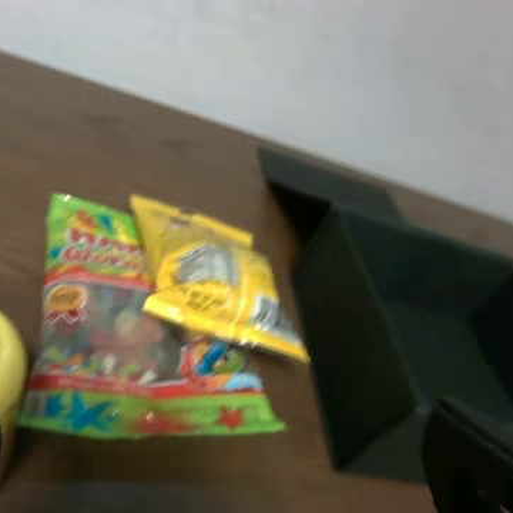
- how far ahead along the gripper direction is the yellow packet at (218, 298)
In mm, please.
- 167 millimeters.
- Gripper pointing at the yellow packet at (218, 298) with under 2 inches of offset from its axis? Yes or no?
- No.
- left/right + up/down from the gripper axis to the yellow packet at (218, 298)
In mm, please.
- 6 millimeters right; 72 millimeters down.
